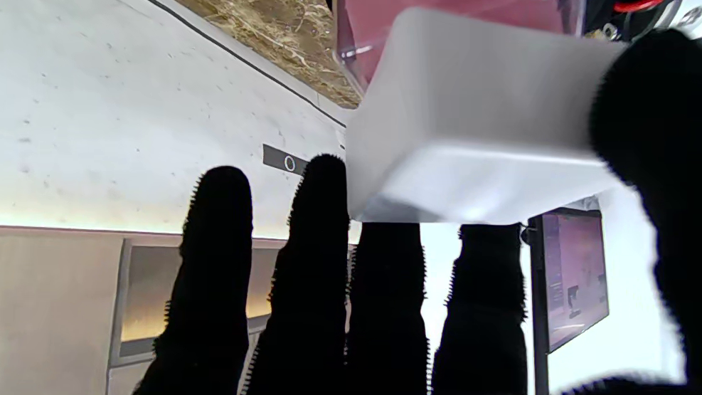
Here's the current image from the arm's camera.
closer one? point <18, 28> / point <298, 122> Looks like point <18, 28>.
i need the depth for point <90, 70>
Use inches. Roughly 17.8 inches.
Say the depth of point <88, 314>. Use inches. The camera is 16.8 inches from point <88, 314>.
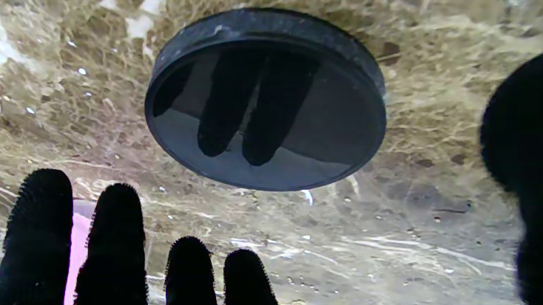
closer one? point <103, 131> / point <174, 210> Looks like point <103, 131>.
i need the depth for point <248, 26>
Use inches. Roughly 4.9 inches.
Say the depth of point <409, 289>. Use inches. The camera is 11.6 inches from point <409, 289>.
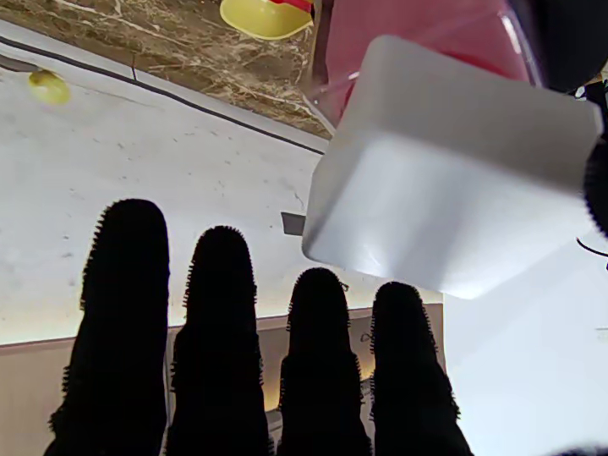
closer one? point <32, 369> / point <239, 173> Looks like point <32, 369>.
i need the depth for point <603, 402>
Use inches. Roughly 47.3 inches.
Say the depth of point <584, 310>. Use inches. The camera is 50.6 inches from point <584, 310>.
